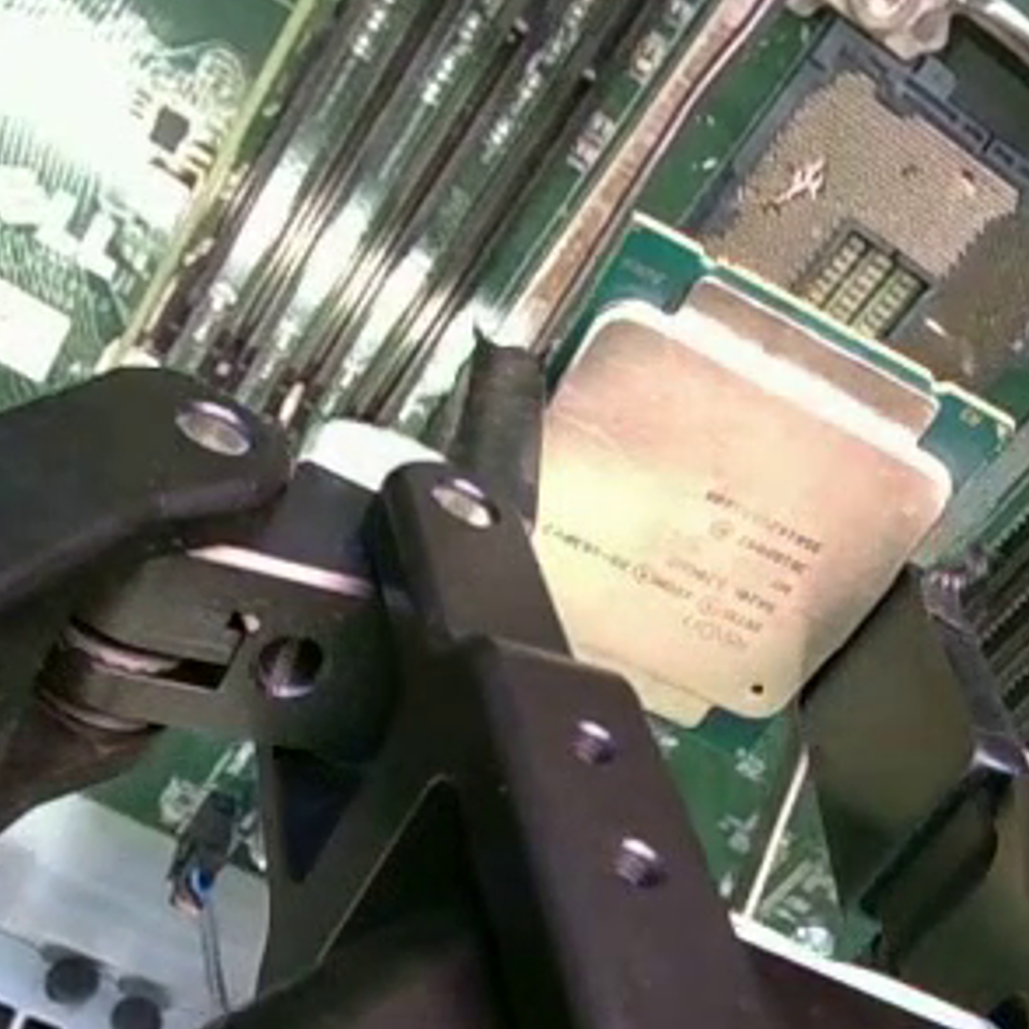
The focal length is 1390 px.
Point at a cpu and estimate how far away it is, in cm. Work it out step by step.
Location: (747, 498)
Opposite edges: (549, 405), (883, 591)
Size in the image = √((883 - 549)² + (591 - 405)²) = 382 px
Actual size ≈ 4.1 cm
Depth = focal length · actual size / size in the image = 1390 · 4.1 / 382 = 14.9 cm
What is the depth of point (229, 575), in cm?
10.0
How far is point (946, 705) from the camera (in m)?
0.132
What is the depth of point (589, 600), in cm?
15.0
